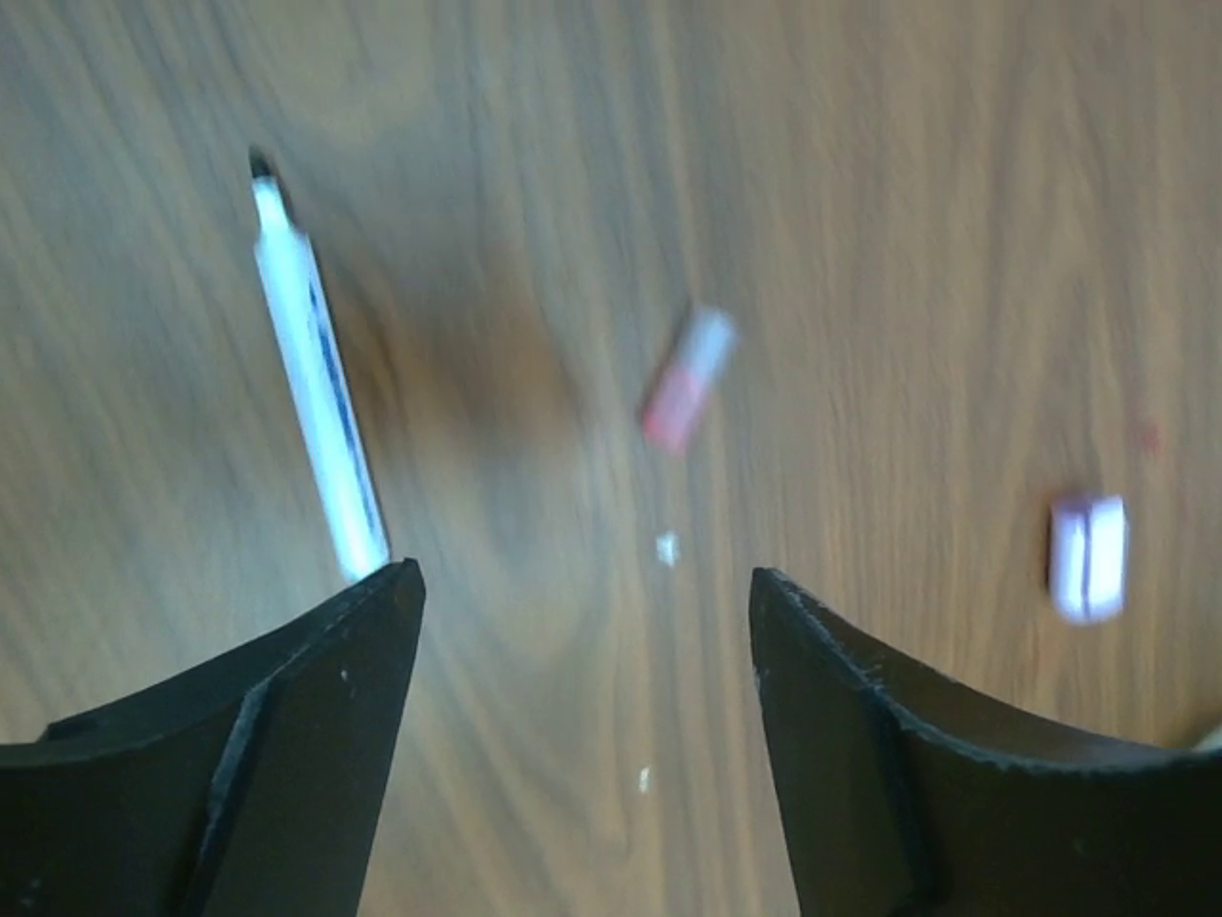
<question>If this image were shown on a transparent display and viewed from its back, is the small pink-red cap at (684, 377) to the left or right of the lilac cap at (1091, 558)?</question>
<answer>right</answer>
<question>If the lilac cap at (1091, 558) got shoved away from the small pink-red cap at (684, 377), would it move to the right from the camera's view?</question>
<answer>yes</answer>
